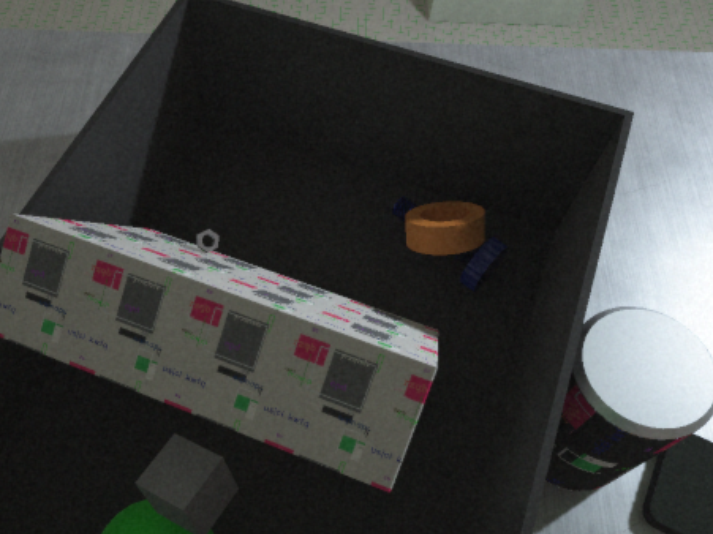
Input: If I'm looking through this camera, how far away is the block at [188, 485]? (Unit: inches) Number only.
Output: 11.9
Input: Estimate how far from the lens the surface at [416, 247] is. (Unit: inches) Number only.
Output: 17.6
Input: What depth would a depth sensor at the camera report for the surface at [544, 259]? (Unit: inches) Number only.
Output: 20.2
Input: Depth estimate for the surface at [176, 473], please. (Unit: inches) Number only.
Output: 12.1
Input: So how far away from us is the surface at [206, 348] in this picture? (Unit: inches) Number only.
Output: 11.5
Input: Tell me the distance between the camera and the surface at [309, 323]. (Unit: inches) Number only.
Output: 11.2
